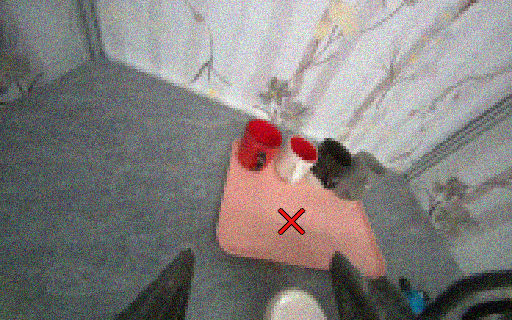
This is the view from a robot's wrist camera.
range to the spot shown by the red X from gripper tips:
30 cm.
